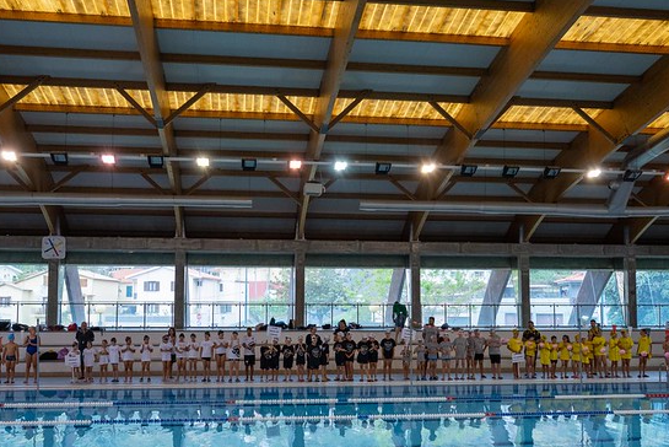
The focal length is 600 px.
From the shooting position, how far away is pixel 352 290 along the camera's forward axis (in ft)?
68.7

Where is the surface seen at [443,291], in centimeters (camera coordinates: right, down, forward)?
(404, 253, 2208)

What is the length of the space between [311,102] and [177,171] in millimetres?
4050

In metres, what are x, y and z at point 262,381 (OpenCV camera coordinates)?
(-1.55, 3.38, 12.68)

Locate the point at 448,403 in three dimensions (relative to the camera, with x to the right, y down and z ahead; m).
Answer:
(1.97, 3.10, 10.15)

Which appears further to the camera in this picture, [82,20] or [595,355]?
[595,355]

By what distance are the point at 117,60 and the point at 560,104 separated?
900cm

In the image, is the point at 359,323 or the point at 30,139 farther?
the point at 359,323

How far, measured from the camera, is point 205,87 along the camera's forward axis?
12194 millimetres

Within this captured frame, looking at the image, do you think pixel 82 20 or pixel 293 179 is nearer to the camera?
pixel 82 20

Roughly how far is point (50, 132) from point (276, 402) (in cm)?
869

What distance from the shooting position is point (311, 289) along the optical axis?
2026 cm

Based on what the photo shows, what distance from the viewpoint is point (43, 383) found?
12556 mm

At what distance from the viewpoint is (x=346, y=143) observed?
15.1 meters

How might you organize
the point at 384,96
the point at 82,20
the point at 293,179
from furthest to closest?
the point at 293,179 > the point at 384,96 > the point at 82,20

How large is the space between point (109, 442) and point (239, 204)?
7341mm

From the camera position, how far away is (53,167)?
15577 millimetres

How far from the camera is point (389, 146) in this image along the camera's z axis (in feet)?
50.2

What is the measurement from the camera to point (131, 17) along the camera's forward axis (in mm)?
9374

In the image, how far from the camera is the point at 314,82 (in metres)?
12.5

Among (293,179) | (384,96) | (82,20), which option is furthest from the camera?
(293,179)

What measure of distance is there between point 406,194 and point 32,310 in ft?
36.0

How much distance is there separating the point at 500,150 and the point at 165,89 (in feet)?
27.5
